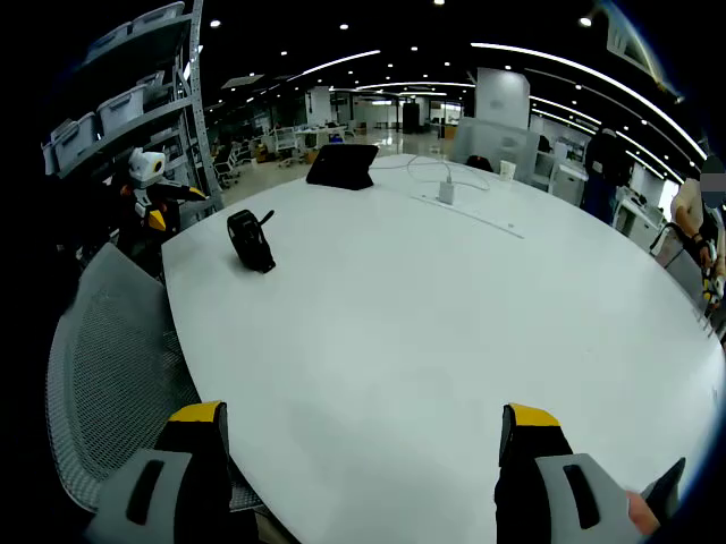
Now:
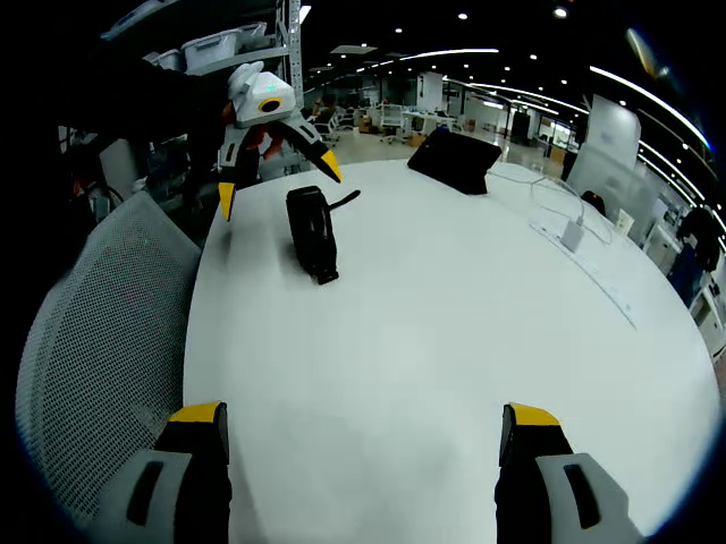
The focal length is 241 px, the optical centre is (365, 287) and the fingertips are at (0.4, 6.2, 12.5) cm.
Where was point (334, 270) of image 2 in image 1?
[272, 261]
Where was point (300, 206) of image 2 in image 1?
[237, 227]
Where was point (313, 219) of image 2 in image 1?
[252, 230]
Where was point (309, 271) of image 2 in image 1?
[255, 267]
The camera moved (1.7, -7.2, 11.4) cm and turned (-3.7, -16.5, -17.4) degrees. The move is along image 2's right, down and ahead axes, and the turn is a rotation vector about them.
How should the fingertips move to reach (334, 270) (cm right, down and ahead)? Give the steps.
Same point in image 1: (272, 261)
Lens distortion: too large to triangulate
Estimated depth ≈ 26.7 cm
Right of the camera = (x − centre x) × depth ÷ focal length = (334 − 365) × 26.7 ÷ 241 = -3.4 cm
Down from the camera = (y − centre y) × depth ÷ focal length = (270 − 287) × 26.7 ÷ 241 = -1.9 cm
From the fingertips = (right, down, depth) − fingertips = (-3.4, -1.9, 26.7) − (0.4, 6.2, 12.5) = (-3.8, -8.1, 14.2) cm
Is that point where the fingertips would close? no
